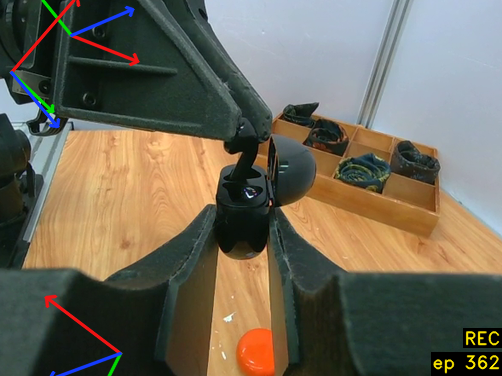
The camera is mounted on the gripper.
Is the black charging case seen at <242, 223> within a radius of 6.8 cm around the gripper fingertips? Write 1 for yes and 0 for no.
1

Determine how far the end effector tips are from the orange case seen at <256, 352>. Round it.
Roughly 23 cm.

